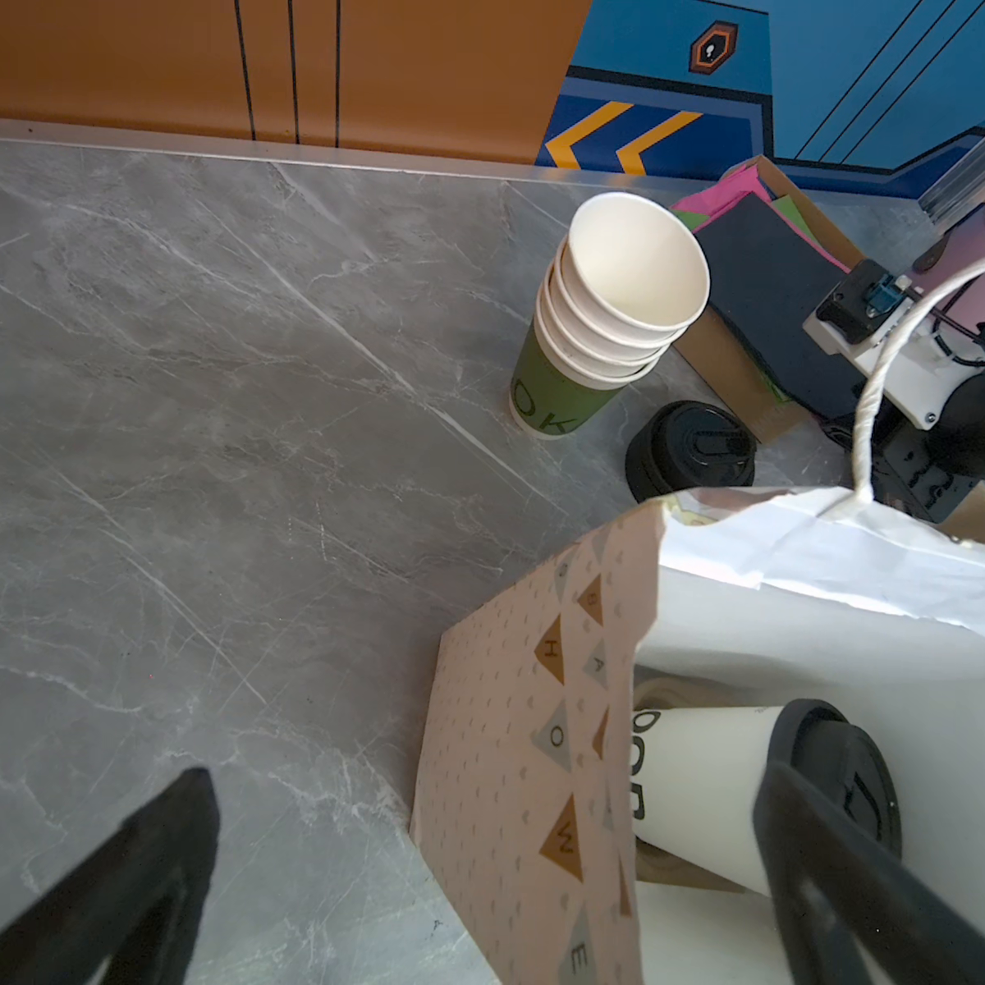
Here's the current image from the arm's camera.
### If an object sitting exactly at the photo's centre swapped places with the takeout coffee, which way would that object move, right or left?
right

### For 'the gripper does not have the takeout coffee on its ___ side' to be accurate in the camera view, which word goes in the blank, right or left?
left

